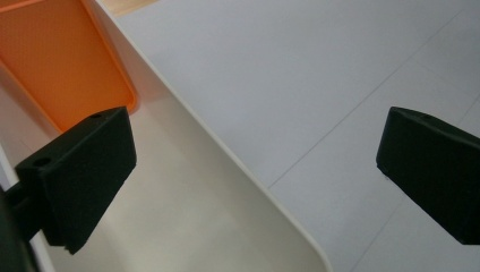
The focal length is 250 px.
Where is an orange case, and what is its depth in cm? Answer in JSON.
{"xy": [59, 59], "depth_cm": 20.1}
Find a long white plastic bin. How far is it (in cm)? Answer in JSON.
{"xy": [195, 219], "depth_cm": 20.5}
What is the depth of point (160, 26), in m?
0.320
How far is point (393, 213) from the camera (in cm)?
22.3
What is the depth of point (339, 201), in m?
0.225
